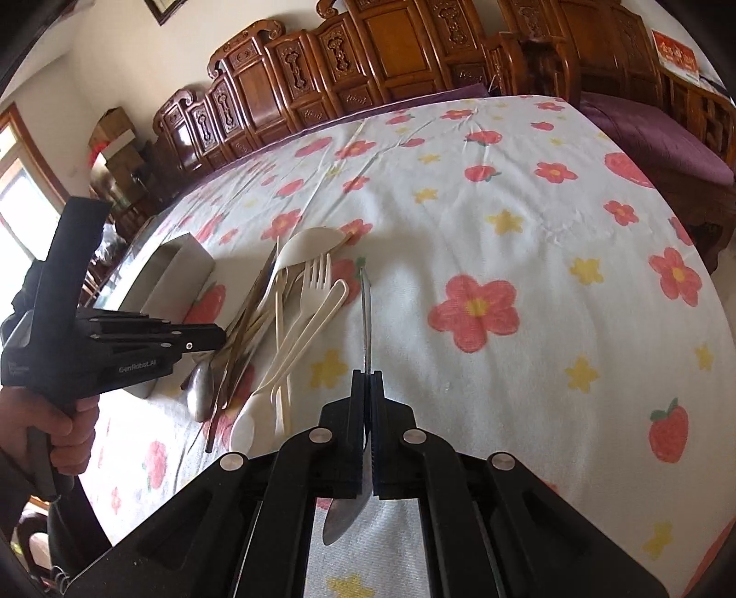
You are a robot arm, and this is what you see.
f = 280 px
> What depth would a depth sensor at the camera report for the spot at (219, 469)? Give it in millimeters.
62 mm
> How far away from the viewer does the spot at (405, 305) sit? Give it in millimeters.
184 mm
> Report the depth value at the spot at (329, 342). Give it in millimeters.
188 mm
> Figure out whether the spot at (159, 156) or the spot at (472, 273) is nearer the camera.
the spot at (472, 273)
